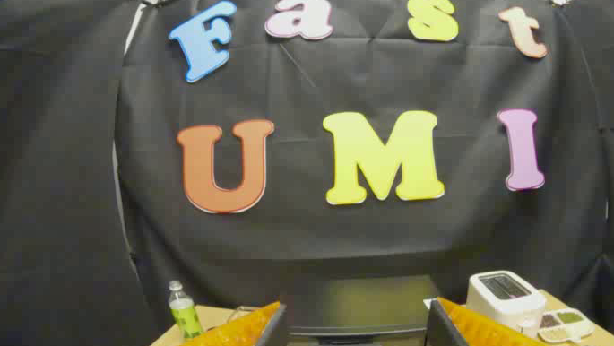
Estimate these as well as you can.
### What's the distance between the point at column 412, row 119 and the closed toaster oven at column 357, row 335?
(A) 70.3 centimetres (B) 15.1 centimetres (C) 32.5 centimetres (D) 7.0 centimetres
A

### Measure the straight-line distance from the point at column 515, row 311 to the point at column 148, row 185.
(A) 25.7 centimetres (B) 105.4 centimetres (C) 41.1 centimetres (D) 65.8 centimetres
B

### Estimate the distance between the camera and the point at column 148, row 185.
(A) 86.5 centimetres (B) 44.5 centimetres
A

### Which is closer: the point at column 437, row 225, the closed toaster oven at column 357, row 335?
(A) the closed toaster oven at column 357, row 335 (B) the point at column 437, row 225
A

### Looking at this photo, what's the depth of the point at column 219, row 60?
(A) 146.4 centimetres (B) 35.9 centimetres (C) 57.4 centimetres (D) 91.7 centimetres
D

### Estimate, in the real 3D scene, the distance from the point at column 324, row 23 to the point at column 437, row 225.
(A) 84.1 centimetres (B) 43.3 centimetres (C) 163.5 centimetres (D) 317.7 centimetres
A

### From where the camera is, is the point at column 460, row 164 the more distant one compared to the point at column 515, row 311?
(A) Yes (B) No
A

